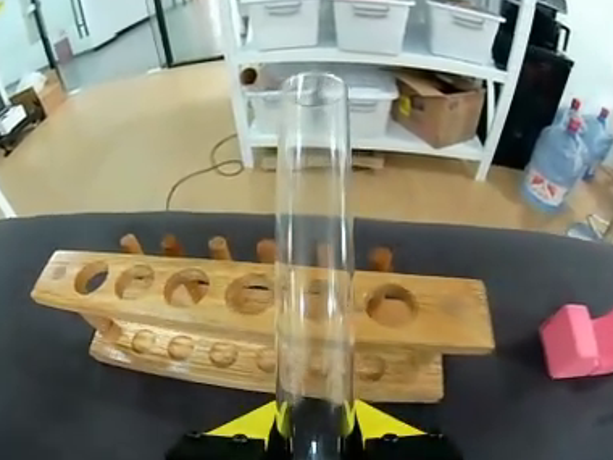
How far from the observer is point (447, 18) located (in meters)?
1.02

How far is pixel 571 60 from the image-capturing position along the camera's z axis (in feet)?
3.57

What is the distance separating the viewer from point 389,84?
4.458 feet

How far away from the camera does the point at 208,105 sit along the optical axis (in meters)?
2.22

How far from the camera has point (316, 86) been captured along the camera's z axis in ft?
0.37

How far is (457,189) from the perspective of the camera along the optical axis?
148.3 centimetres

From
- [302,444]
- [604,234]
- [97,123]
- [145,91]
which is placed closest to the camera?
[302,444]

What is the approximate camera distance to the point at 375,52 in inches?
45.31

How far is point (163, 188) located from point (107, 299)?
1629 millimetres

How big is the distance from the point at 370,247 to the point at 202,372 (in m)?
0.16

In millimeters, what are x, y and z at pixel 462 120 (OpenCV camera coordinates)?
(681, -514, 1365)

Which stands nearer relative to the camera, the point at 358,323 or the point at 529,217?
the point at 358,323

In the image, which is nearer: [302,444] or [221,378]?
[302,444]

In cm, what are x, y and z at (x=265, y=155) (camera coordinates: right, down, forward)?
(-20.4, -37.1, 166.0)

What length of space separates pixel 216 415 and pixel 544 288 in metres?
0.27

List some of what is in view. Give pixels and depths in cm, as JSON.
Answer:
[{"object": "test tube", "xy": [313, 228], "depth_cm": 9.9}, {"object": "wooden rack", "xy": [202, 301], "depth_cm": 14.2}]

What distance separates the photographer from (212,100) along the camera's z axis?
2264mm

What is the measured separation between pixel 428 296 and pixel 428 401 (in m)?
0.09
